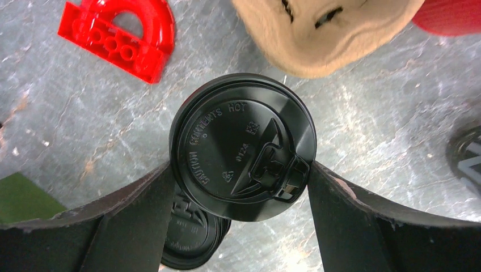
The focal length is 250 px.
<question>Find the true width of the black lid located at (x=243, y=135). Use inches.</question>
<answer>3.2 inches</answer>
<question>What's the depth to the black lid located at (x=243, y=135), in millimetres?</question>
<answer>136 millimetres</answer>
